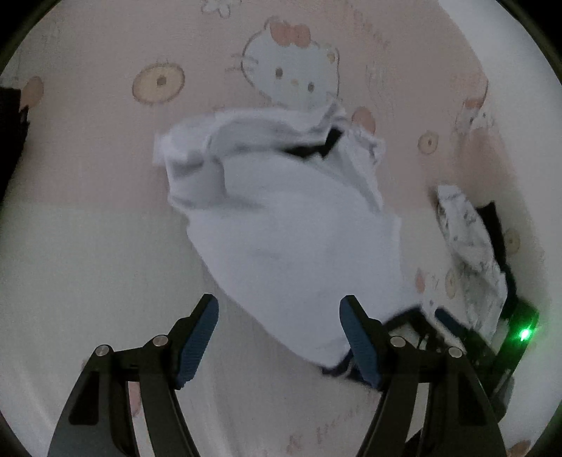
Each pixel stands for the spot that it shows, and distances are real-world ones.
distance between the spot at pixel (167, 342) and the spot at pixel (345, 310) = 84 mm
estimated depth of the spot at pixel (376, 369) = 63 mm
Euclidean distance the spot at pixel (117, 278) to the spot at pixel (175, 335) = 109 mm
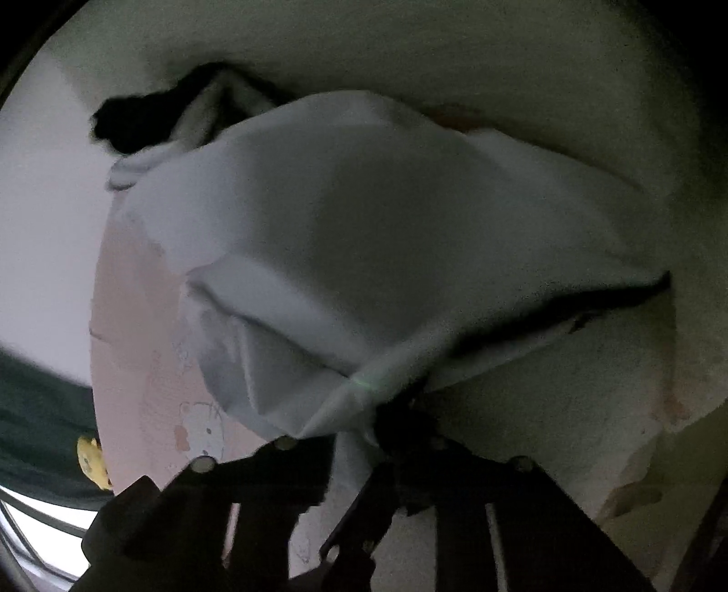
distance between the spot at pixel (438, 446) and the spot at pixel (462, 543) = 37 mm
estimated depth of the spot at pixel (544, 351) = 112 mm
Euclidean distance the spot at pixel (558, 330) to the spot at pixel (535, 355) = 21 mm
